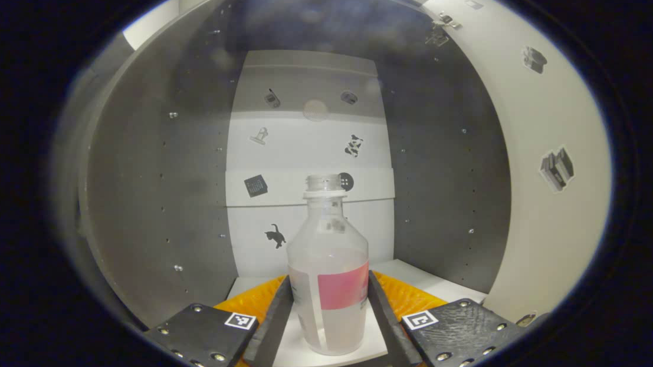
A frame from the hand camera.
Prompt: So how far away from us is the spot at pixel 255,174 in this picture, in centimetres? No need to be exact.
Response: I'd say 37 cm.

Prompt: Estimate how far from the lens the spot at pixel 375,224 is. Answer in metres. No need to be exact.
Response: Maybe 0.42 m.

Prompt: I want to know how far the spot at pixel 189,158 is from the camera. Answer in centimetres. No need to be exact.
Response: Approximately 19 cm.

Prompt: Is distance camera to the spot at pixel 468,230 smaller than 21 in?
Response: Yes.

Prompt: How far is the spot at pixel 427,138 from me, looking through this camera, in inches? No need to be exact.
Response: 12 in, roughly.

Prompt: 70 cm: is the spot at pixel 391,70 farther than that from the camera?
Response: No.

